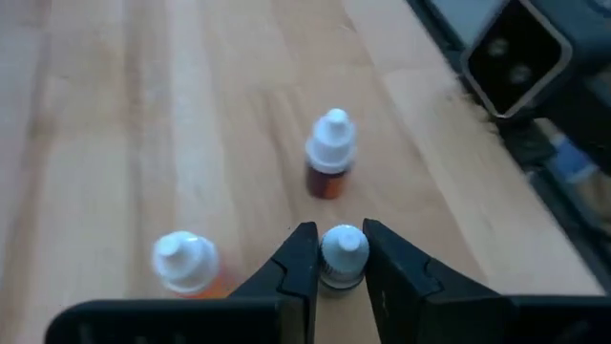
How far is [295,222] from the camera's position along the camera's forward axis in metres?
0.140

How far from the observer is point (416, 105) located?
0.175 m

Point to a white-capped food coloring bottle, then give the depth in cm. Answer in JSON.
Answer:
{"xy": [343, 253], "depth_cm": 8.6}

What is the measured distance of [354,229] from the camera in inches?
3.53

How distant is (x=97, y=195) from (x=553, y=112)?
0.702ft

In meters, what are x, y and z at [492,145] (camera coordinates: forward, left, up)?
(0.163, -0.098, 0.016)

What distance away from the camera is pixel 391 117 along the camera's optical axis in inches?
6.71

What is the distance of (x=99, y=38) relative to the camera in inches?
7.66

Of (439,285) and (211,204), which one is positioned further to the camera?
(211,204)

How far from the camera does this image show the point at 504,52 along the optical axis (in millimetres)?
145

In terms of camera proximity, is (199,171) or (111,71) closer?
(199,171)

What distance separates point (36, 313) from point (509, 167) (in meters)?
0.220

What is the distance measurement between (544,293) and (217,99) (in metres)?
0.182

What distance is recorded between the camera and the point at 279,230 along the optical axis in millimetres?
138

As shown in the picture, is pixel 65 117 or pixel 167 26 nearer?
pixel 65 117

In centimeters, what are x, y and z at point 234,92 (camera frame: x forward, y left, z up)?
(17.6, 4.2, 4.7)

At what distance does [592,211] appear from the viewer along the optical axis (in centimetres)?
14.2

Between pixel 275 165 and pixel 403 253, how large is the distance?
89 millimetres
